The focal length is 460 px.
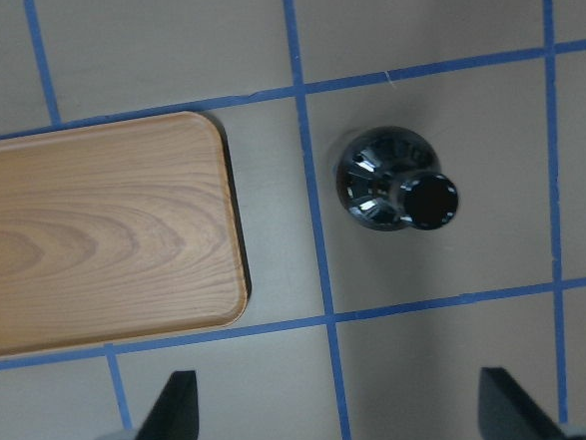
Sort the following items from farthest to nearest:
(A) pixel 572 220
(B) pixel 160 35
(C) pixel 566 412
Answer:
(C) pixel 566 412 > (A) pixel 572 220 > (B) pixel 160 35

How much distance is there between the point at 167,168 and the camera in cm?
46.4

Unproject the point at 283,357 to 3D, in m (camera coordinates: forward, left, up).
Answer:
(0.506, 0.011, -0.150)

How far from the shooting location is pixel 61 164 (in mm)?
466

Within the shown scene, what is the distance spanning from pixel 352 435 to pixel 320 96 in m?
0.375

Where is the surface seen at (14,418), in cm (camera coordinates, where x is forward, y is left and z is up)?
(52.7, 31.4, -22.4)

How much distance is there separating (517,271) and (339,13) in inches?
12.53

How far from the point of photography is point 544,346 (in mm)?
498

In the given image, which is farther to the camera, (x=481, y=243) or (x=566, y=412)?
(x=566, y=412)

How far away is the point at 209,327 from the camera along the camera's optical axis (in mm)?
486

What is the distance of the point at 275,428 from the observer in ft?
1.719

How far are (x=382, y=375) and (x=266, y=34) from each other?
37.6cm

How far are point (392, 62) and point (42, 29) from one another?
0.337 metres

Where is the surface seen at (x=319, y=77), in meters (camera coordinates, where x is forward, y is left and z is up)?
(0.445, -0.026, 0.138)

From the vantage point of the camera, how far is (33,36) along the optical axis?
1.452ft

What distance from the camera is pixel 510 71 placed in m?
0.440

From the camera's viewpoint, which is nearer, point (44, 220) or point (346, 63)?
point (346, 63)

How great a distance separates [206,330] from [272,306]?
0.076m

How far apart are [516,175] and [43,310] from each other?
0.513m

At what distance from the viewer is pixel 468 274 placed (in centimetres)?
48.3

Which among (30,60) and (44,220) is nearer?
(30,60)

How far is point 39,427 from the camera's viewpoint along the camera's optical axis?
0.529m

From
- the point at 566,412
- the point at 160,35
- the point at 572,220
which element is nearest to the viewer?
the point at 160,35
